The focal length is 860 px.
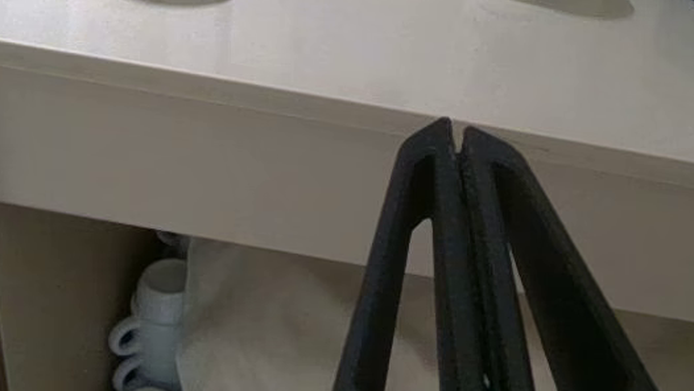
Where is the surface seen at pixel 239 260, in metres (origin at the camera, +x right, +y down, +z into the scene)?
(-0.094, 0.056, 0.766)

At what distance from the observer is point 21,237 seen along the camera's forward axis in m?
0.570

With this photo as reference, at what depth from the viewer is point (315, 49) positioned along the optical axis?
47.4 cm

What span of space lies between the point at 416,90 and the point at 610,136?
0.102 metres

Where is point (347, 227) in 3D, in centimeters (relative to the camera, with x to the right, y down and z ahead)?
(0.1, 1.7, 47.7)

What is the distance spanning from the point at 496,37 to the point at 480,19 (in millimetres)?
28

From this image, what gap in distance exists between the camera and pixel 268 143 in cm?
45.0

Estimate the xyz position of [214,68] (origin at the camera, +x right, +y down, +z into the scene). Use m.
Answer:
(-0.067, -0.065, 0.440)

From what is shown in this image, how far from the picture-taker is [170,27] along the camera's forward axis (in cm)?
47.7

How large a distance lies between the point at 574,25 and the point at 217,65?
0.246m

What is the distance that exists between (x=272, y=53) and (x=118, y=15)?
0.295ft

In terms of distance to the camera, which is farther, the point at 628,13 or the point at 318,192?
the point at 628,13

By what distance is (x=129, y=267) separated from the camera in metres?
0.817

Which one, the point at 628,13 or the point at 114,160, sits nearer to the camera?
the point at 114,160

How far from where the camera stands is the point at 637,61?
518 mm

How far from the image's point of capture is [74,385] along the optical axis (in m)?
0.726

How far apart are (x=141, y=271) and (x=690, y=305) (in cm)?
54.6

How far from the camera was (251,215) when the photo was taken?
0.482 metres

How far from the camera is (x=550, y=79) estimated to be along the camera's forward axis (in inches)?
18.88

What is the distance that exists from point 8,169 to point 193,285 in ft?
1.005
